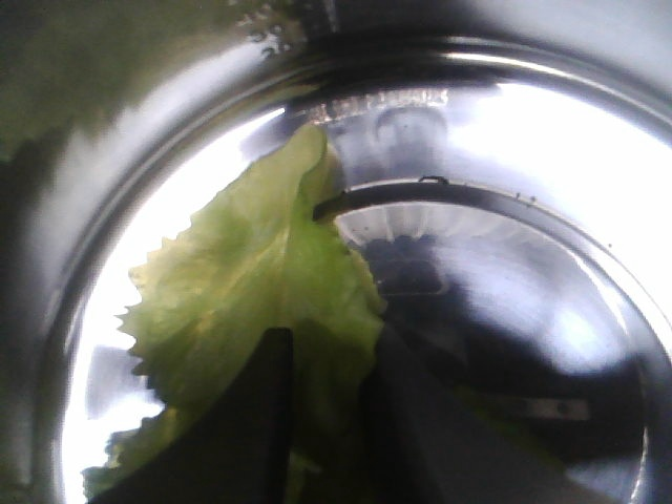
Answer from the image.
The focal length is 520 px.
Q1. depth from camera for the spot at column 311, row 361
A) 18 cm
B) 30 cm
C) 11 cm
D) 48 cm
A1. C

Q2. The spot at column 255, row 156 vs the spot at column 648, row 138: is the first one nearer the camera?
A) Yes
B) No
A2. B

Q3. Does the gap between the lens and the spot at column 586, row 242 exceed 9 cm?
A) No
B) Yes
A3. B

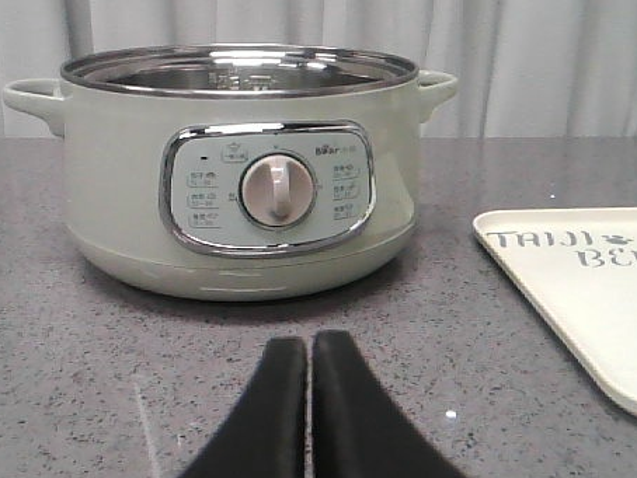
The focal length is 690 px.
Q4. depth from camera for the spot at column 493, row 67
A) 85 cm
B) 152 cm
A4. A

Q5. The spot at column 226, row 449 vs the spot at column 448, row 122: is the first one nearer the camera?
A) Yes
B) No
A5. A

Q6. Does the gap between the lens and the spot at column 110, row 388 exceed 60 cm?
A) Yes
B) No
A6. B

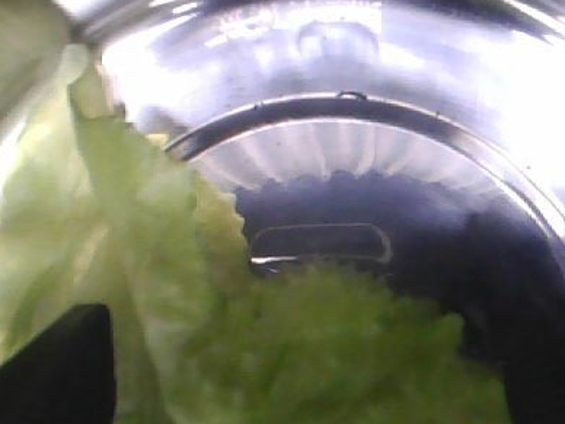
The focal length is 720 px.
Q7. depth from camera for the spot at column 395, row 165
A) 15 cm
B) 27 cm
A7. A

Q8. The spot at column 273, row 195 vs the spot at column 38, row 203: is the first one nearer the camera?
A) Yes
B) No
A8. A

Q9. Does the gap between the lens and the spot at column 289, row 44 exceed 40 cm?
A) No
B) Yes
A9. A

